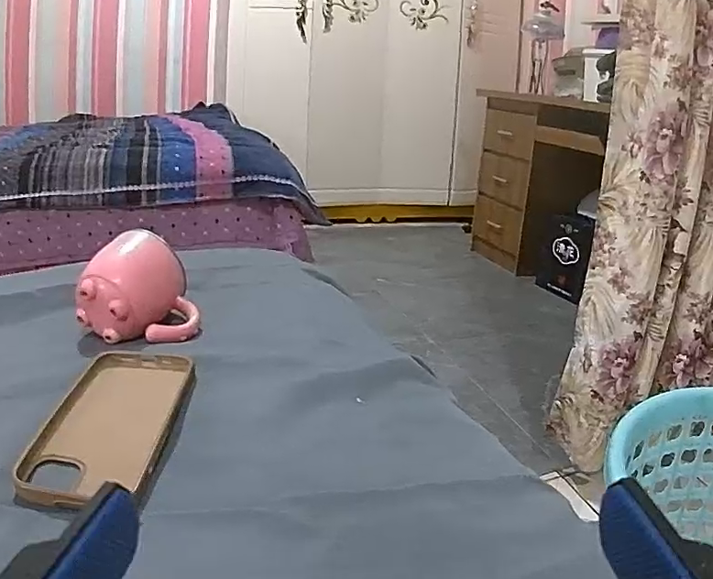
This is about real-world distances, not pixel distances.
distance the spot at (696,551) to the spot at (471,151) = 3.07 metres
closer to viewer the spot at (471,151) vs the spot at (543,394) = the spot at (543,394)
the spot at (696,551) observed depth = 0.07 metres
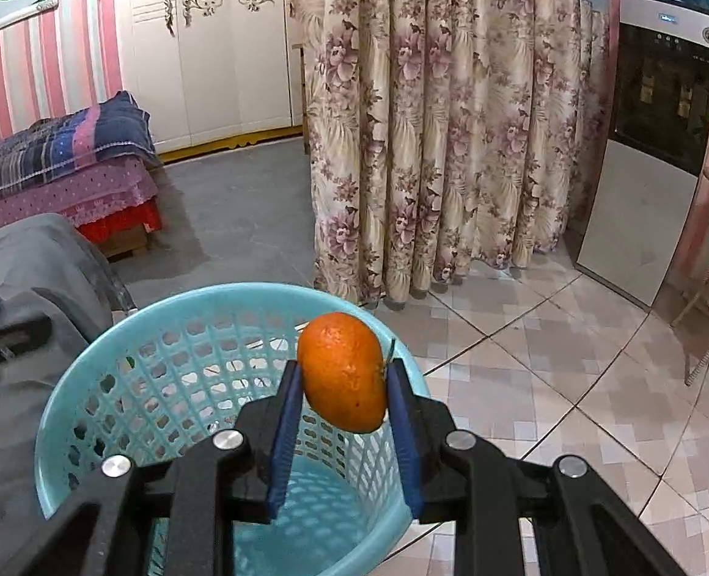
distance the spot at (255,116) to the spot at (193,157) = 0.55 metres
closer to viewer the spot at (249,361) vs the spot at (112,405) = the spot at (112,405)
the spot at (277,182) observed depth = 1.91 metres
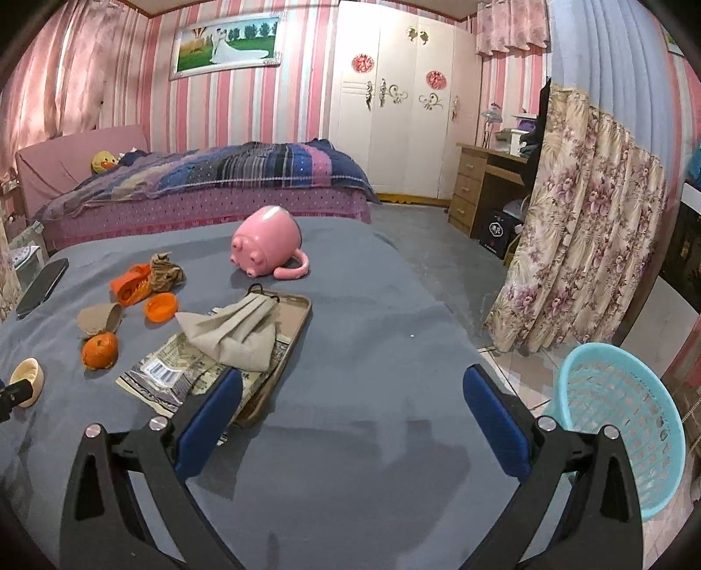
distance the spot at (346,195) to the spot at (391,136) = 1.59 metres
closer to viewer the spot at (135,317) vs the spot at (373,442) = the spot at (373,442)
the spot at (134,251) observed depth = 0.34 metres
